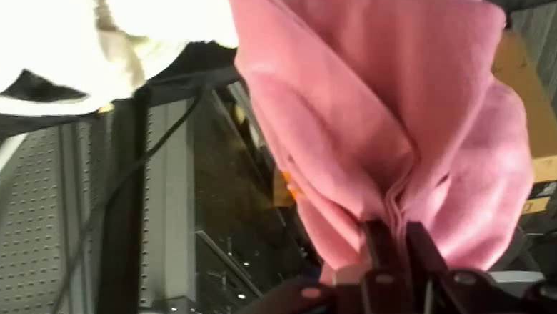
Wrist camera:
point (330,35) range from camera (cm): 17.9
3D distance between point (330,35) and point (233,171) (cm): 138.9
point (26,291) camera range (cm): 103.8
